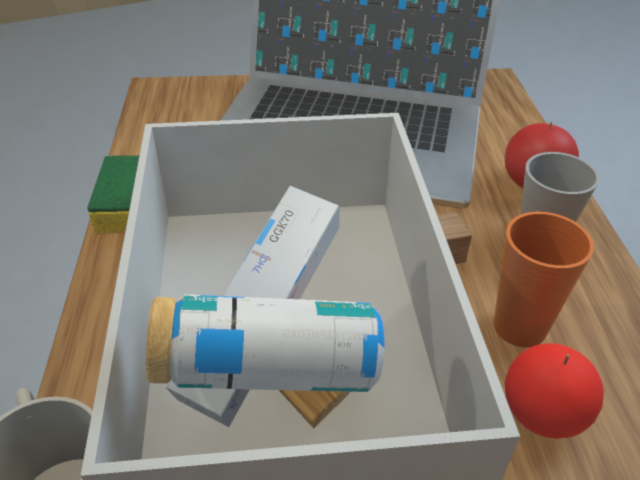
1. Tell me the distance between the camera and the mug at (43,438).
~47.1 cm
2. Okay, the cup at (560,178) versus the laptop at (378,73): which one's closer to the camera?
the cup
3. Would the surface at (303,350) be farther from the viewpoint than the surface at (633,148)? Reply YES or NO.
NO
4. what is distance of the surface at (609,52) to the camera
~299.4 cm
